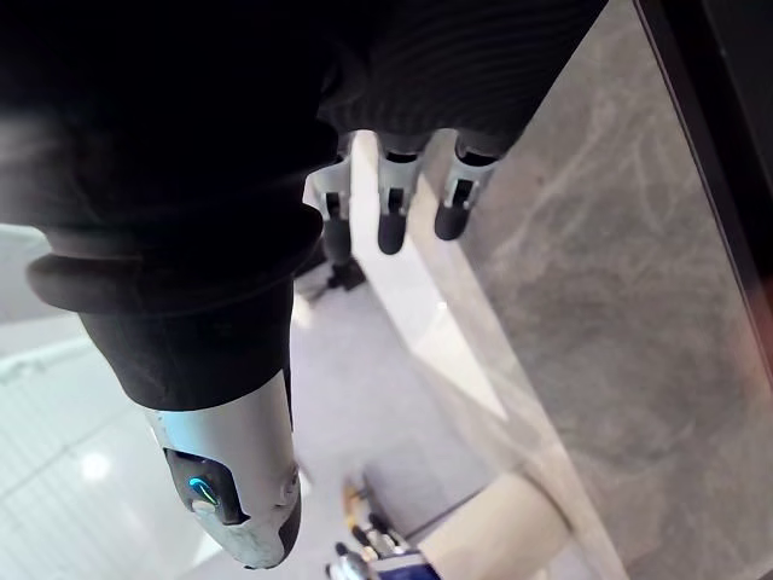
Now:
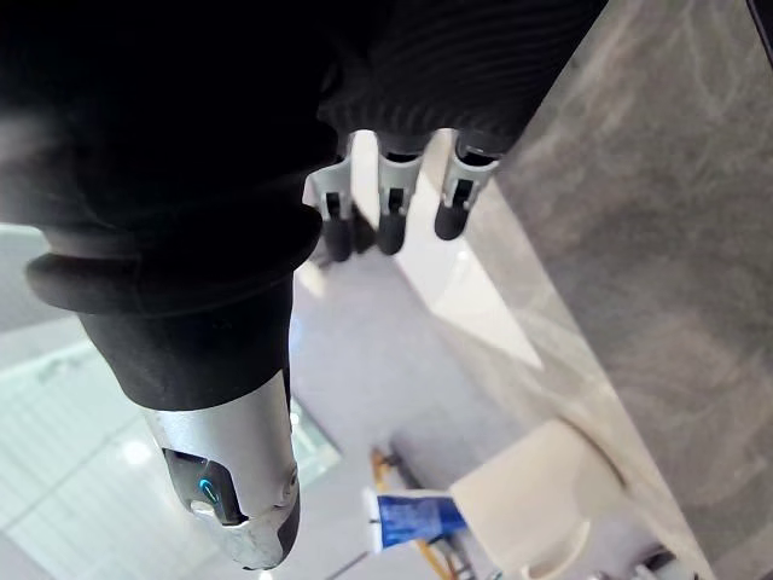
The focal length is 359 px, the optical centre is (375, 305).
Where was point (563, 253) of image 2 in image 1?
[525, 331]
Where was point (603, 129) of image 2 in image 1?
[563, 234]
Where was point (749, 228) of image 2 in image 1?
[682, 321]
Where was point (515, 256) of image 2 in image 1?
[486, 329]
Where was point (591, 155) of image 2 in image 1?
[552, 254]
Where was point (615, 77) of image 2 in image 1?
[574, 194]
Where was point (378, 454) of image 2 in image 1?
[350, 487]
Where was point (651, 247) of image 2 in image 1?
[599, 331]
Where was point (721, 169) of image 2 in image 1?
[659, 272]
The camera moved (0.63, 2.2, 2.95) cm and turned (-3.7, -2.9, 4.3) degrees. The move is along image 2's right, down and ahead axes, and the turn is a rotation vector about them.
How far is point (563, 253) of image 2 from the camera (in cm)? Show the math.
Match in image 1: (525, 331)
Lens distortion: small
Without the rotation = (525, 331) rotated by (3.7, 2.9, -4.3) degrees = (547, 296)
Parallax in y = 296 - 253 = 43 px
Pixels from centre = 296 - 305 = -9 px
Depth = (focal length · move down - pixels from centre · move ahead) / parallax = (359 · 2.2 - (-9) · 2.95) / 43 = (789.8 - (-26.55)) / 43 = 816.35 / 43 = 19.0 cm
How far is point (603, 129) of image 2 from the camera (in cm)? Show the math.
Match in image 1: (563, 234)
Lens distortion: small
Without the rotation = (563, 234) rotated by (3.7, 2.9, -4.3) degrees = (583, 192)
Parallax in y = 192 - 129 = 63 px
Pixels from centre = 192 - 305 = -113 px
Depth = (focal length · move down - pixels from centre · move ahead) / parallax = (359 · 2.2 - (-113) · 2.95) / 63 = (789.8 - (-333.35)) / 63 = 1123.15 / 63 = 17.8 cm
